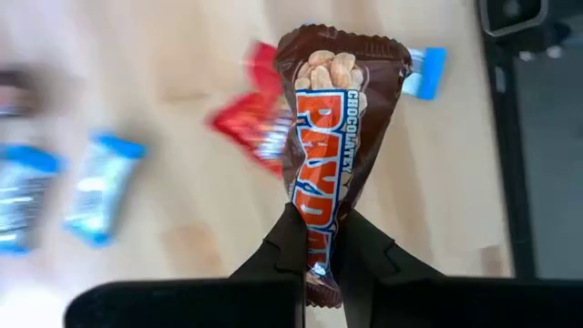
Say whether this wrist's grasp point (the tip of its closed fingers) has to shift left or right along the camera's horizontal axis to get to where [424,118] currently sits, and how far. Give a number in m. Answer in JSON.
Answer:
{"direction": "right", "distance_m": 0.086}

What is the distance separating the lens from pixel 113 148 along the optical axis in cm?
20.4

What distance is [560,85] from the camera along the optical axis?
8.35 inches

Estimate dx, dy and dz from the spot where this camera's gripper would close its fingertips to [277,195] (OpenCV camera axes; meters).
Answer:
(-0.023, 0.003, 0.118)

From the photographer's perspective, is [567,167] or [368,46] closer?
[368,46]

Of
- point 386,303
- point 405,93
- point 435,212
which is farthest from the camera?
point 435,212

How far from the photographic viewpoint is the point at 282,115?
190 millimetres

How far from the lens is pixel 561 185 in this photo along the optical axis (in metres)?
0.230

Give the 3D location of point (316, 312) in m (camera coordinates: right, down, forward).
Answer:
(0.019, 0.126, 0.253)

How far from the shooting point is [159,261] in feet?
0.788

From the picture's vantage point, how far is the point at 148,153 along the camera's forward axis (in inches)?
8.62

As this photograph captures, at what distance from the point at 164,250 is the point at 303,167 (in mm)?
201

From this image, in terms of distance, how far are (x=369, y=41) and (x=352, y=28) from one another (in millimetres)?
136

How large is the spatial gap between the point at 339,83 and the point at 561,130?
23.8cm

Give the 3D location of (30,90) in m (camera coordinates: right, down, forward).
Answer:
(-0.184, -0.053, 0.204)

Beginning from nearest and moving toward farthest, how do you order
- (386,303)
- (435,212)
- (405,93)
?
(386,303) → (405,93) → (435,212)

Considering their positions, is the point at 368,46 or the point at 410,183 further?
the point at 410,183

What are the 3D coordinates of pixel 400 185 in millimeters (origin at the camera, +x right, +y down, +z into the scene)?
(82, 14, 228)

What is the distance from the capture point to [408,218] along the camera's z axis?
9.23 inches

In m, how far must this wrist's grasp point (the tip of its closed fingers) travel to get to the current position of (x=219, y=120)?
0.124

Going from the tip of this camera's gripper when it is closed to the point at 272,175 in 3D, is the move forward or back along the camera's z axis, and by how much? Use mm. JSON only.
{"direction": "forward", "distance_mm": 114}

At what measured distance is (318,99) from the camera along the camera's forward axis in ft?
0.250

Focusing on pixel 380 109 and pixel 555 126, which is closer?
pixel 380 109

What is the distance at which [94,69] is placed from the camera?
20.5 cm

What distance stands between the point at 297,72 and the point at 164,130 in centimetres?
16.7

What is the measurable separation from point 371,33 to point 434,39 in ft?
0.146
